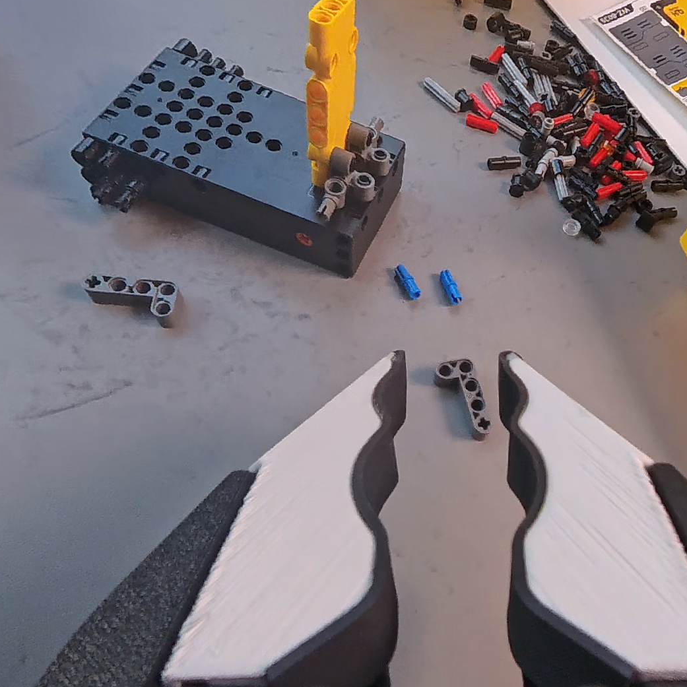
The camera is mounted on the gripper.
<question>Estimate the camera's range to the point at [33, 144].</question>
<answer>It's 26 cm away.</answer>
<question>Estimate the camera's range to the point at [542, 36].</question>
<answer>It's 32 cm away.</answer>
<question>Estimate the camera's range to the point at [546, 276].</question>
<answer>It's 23 cm away.</answer>
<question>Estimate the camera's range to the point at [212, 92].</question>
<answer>It's 24 cm away.</answer>
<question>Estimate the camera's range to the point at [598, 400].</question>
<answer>It's 20 cm away.</answer>
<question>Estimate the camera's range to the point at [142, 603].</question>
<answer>It's 7 cm away.</answer>
